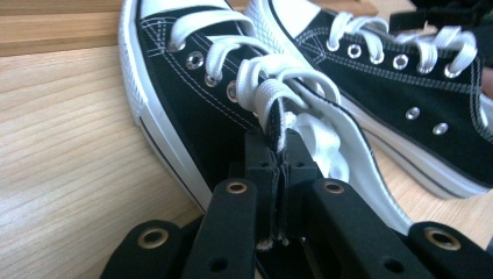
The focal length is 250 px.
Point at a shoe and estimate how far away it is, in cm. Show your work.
Position in the image: (211, 87)
Edges: (174, 175), (326, 78)
Span in the image = √((326 − 174)² + (175 − 78)²) = 180 px
True span ≈ 8.7 cm
Distance from the camera = focal length × true span ÷ span in the image = 250 × 8.7 ÷ 180 = 12.1 cm
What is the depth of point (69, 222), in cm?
11.6
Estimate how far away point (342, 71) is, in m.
0.18
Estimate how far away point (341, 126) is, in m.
0.12
